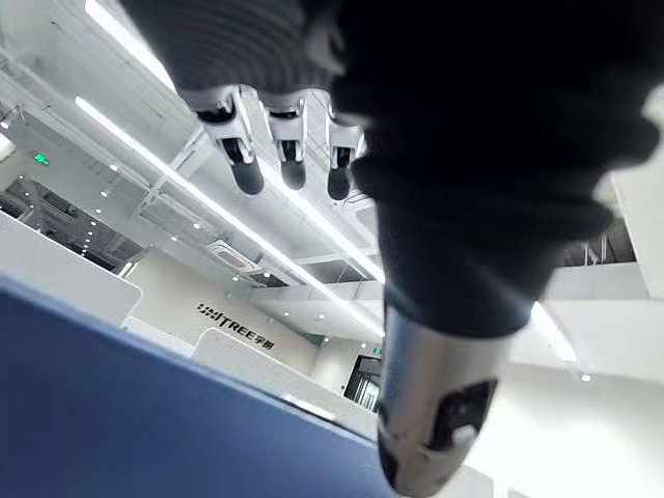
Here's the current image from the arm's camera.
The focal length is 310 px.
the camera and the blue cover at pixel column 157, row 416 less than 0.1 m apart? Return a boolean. true
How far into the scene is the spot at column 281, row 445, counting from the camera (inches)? 5
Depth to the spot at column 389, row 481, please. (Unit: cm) 9
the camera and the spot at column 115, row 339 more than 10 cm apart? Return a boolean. false
